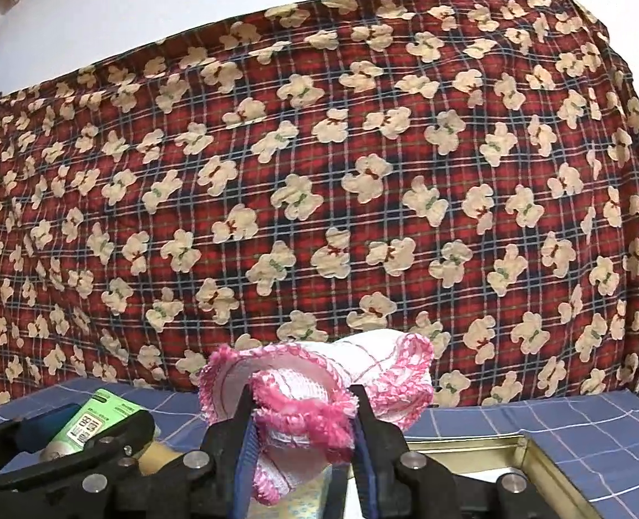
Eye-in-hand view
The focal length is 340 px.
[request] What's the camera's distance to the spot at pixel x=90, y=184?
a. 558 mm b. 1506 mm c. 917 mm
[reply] a
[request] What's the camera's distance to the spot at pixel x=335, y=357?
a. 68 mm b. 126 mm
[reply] b
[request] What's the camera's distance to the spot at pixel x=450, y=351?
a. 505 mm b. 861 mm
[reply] a
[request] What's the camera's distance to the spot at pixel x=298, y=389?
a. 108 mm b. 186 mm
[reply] a
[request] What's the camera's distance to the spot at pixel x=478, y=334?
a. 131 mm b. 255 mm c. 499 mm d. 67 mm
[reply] c
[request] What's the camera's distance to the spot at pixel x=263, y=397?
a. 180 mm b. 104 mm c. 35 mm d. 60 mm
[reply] b
